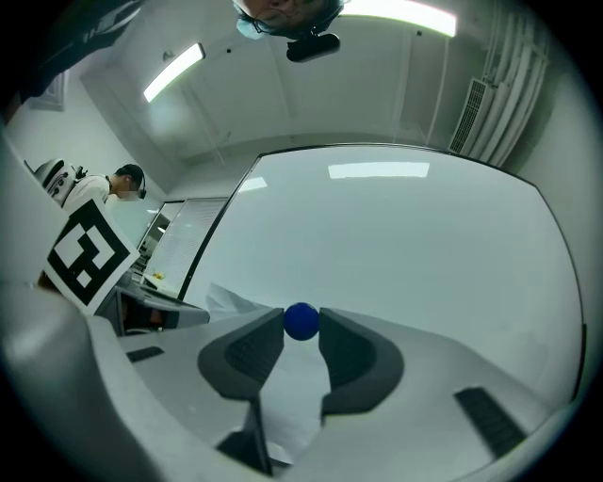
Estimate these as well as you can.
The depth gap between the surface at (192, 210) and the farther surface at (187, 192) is 30 centimeters.
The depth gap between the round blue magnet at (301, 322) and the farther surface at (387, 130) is 125 centimeters.
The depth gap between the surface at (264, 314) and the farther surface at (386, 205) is 13 centimeters.
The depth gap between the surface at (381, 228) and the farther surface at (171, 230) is 146 centimeters.
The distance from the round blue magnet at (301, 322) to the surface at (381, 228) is 18 centimeters.
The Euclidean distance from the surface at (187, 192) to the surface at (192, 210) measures 68 centimeters.
